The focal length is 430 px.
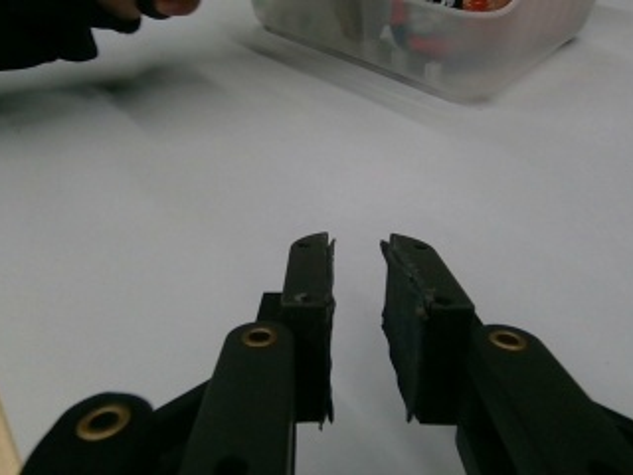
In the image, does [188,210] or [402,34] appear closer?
[188,210]

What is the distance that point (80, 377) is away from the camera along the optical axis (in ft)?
0.50

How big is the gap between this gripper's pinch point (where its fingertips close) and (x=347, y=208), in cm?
8.8

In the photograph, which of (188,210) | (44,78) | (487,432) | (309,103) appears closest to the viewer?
(487,432)

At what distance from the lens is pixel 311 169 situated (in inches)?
8.69

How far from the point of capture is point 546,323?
149 mm

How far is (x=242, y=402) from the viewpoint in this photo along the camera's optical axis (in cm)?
5.8

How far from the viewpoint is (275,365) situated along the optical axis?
0.07 meters

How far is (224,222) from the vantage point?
201 millimetres

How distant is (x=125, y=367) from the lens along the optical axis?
0.15m

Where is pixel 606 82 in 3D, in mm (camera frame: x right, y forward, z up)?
(168, 248, 90)

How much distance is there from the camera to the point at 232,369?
0.216ft

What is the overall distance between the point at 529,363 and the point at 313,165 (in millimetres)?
171

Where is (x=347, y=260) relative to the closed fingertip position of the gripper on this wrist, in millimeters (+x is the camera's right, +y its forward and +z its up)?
(4, 65, -3)

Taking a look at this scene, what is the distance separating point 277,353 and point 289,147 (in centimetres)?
17.9

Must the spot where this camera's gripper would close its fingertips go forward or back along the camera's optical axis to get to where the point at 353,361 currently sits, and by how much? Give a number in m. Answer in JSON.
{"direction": "forward", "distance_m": 0.035}

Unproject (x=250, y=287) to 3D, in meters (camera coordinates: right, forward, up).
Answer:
(-0.027, 0.173, -0.020)

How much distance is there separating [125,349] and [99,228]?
74 millimetres

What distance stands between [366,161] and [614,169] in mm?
115

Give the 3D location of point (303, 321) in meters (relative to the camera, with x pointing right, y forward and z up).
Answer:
(-0.002, 0.078, -0.015)

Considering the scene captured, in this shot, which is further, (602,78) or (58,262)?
(602,78)

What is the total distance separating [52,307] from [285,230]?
4.02 inches

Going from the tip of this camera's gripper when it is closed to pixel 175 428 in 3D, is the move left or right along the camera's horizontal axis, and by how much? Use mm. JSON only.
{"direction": "left", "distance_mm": 30}

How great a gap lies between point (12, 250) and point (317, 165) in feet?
0.50

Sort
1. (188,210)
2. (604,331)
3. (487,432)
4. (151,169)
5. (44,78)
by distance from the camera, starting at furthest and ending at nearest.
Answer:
(44,78) > (151,169) > (188,210) > (604,331) > (487,432)

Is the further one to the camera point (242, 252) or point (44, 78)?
point (44, 78)

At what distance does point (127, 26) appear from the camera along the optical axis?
26.2 cm
